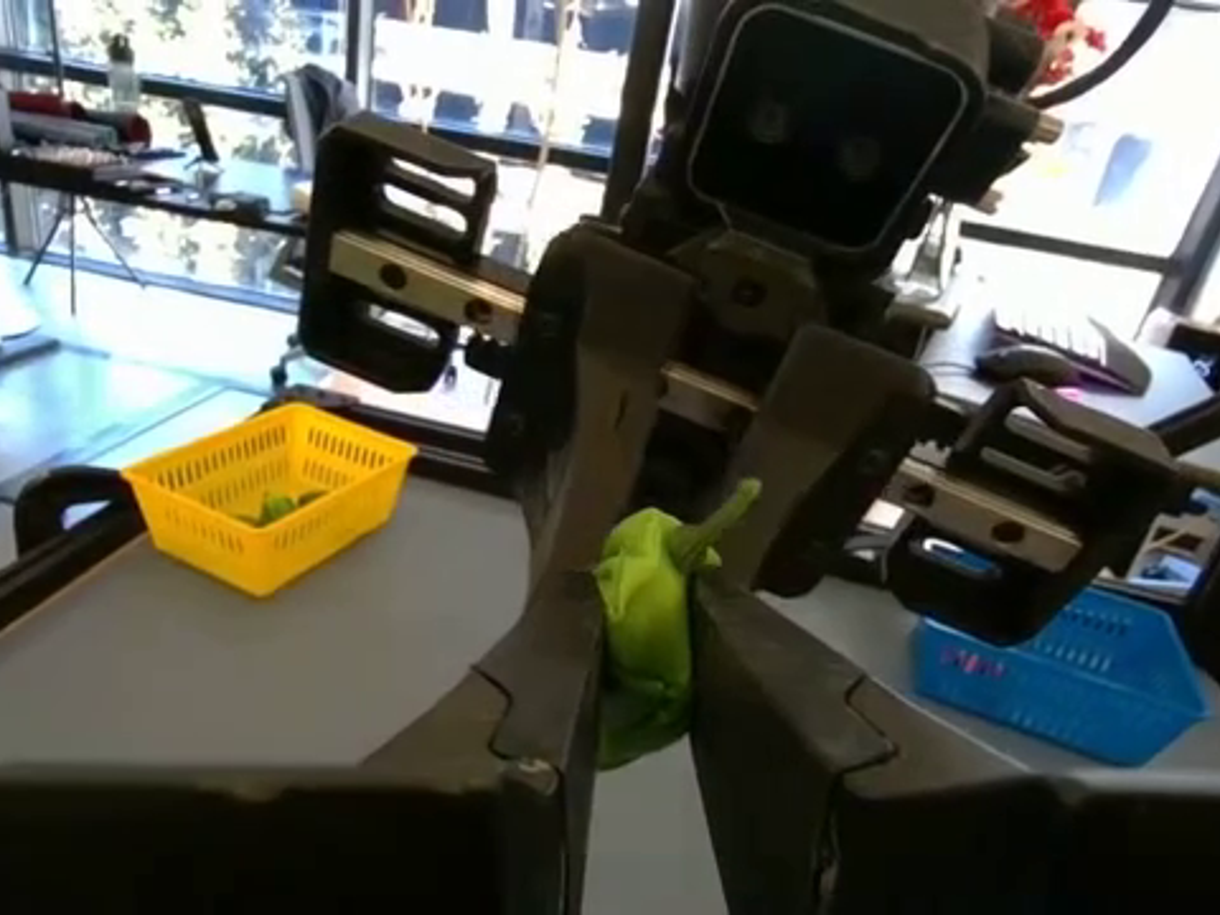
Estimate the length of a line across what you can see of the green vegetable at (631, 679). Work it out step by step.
Physical span ≈ 3.1 cm
Edge pixels: (605, 765), (679, 522)
Span in the image = √((679 − 605)² + (765 − 522)²) = 254 px
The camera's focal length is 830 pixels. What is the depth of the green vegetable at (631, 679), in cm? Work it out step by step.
Distance = focal length × physical span / span in the image = 830 × 3.1 / 254 = 10.1 cm
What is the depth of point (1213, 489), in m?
0.741
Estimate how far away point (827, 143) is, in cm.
15.2
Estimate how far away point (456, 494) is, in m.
0.631
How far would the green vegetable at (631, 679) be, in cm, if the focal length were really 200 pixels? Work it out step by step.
Distance = focal length × physical span / span in the image = 200 × 3.1 / 254 = 2.4 cm
